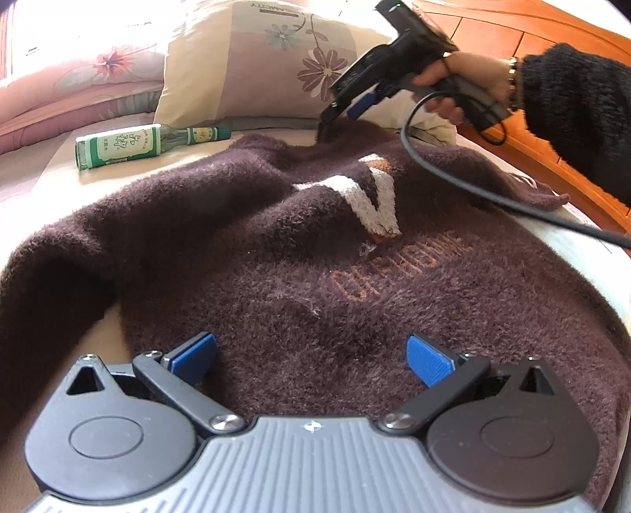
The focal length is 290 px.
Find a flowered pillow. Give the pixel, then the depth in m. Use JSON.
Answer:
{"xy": [267, 58], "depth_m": 0.399}

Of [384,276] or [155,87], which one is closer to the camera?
[384,276]

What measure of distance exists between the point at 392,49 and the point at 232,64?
0.917 ft

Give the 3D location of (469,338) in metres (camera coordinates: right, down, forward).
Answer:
(0.102, 0.051, 0.170)

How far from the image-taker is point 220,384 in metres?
0.127

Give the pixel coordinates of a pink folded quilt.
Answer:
(78, 79)

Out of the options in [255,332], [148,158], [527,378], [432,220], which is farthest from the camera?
[148,158]

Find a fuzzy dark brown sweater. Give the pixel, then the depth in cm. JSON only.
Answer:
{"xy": [315, 277], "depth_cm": 19.6}

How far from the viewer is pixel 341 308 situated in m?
0.178

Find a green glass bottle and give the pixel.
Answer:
(119, 146)

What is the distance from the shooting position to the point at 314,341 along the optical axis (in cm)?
15.7

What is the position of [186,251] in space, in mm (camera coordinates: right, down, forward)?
(-89, -6, 191)

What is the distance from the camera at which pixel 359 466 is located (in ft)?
0.150

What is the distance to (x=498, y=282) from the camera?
22.1 cm

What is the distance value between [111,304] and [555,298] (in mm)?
378

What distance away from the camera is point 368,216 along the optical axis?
9.55 inches

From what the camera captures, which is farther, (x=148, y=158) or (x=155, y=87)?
(x=155, y=87)

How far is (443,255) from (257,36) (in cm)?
45.5

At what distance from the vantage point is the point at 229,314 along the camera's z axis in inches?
6.31

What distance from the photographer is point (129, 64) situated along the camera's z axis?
1.358ft

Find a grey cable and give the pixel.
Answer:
(456, 181)

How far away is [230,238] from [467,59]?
0.282 m

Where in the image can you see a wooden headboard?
(536, 45)
